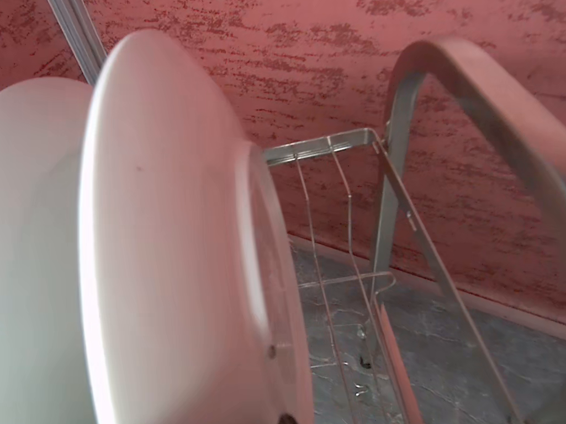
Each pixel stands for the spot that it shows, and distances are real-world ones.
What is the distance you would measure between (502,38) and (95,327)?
373 millimetres

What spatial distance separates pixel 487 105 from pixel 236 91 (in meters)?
0.388

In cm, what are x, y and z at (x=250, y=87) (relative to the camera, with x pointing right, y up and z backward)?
(-4.4, 14.7, -47.9)

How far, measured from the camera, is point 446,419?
1.496 ft

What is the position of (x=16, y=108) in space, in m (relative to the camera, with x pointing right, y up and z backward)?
(-0.083, 0.031, -0.103)

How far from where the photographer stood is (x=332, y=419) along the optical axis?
45.8cm

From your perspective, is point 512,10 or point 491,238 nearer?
point 512,10

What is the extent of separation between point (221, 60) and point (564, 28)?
1.035 ft

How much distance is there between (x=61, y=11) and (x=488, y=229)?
613 mm

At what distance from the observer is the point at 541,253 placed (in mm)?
472

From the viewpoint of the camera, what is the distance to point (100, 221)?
65mm

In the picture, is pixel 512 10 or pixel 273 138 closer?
pixel 512 10

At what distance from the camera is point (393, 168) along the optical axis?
252mm

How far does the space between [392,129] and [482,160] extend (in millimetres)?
222

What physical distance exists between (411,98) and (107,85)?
18.1cm

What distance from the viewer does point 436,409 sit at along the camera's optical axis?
462 millimetres

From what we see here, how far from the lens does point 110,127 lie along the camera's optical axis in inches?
2.97

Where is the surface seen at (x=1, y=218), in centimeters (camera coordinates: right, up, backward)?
(-7.6, -0.1, -8.8)

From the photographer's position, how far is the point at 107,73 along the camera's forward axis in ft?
0.270

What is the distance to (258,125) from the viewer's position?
520mm
